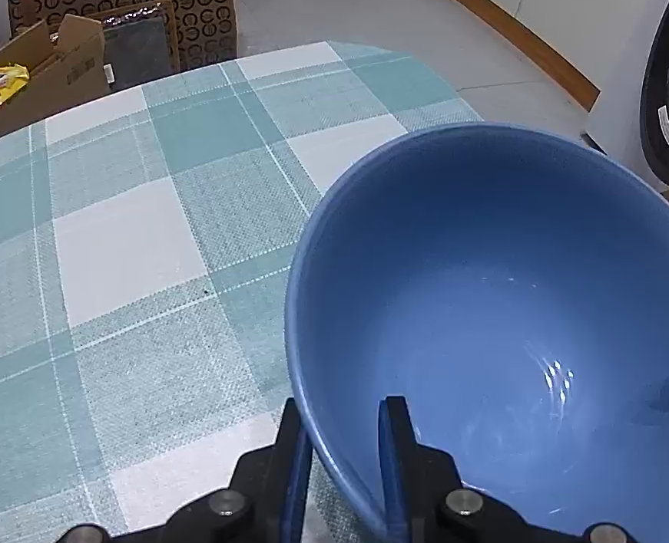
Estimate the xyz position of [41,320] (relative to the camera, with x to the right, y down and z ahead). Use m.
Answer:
(-0.148, 0.024, 0.205)

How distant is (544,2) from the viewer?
3.516 feet

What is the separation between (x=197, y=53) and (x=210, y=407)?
977 mm

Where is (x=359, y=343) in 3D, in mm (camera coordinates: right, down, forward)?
(9, 27, 173)

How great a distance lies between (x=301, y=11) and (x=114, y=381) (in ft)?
4.44

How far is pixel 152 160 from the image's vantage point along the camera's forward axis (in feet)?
0.88

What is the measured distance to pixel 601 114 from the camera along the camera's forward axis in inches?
37.40

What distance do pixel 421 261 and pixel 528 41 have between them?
1.32 m

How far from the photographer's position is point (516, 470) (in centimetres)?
17.4

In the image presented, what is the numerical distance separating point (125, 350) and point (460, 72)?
46.22 inches

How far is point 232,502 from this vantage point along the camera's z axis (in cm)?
7.6

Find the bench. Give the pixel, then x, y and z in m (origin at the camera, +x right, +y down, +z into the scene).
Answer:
(5,256), at (-0.189, -0.010, 0.224)

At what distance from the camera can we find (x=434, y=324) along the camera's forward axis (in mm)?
200

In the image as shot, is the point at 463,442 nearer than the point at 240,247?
Yes

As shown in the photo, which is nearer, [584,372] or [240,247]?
[584,372]

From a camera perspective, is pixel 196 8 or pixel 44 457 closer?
pixel 44 457

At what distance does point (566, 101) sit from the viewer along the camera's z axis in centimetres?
112.5

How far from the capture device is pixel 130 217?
244 millimetres
